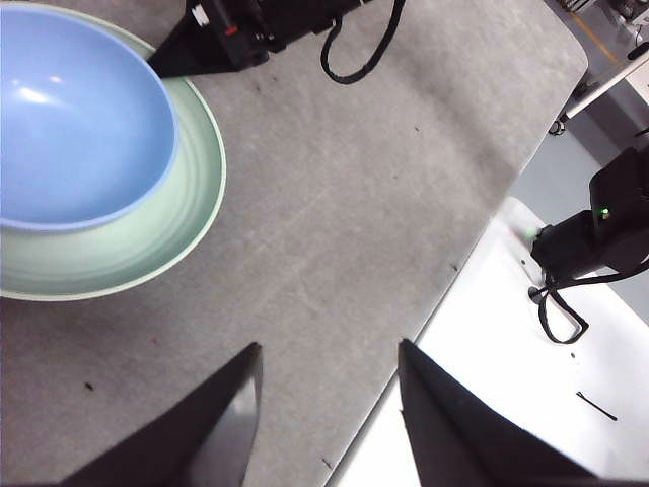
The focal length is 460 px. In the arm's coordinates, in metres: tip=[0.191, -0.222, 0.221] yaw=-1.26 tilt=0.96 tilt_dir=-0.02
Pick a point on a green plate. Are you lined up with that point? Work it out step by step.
Green plate: at (102, 261)
Spot straight below the gripper: (198, 446)
Error right in the picture ≈ -0.075 m
Error up in the picture ≈ 0.096 m
Picture right, in the arm's axes = (cos(yaw), sin(yaw)) = (cos(-1.26), sin(-1.26)) = (0.306, -0.952)
Picture up, in the arm's axes = (-sin(yaw), cos(yaw)) = (0.952, 0.306)
Move = error right × picture right + error up × picture up = -0.075 × (0.306, -0.952) + 0.096 × (0.952, 0.306) = (0.068, 0.101) m
Target = tip + move = (0.191, -0.222) + (0.068, 0.101) = (0.259, -0.121) m
Distance to move = √(0.068² + 0.101²) = 0.122 m
Lined up (within 0.02 m)? 0.122 ≥ 0.02, so no
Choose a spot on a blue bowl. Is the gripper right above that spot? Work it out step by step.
Blue bowl: at (88, 129)
Spot straight below the gripper: (198, 446)
Error right in the picture ≈ -0.103 m
Error up in the picture ≈ 0.181 m
Picture right, in the arm's axes = (cos(yaw), sin(yaw)) = (cos(-1.26), sin(-1.26)) = (0.306, -0.952)
Picture up, in the arm's axes = (-sin(yaw), cos(yaw)) = (0.952, 0.306)
Move = error right × picture right + error up × picture up = -0.103 × (0.306, -0.952) + 0.181 × (0.952, 0.306) = (0.141, 0.153) m
Target = tip + move = (0.191, -0.222) + (0.141, 0.153) = (0.332, -0.069) m
Distance to move = √(0.141² + 0.153²) = 0.208 m
Lined up (within 0.02 m)? 0.208 ≥ 0.02, so no
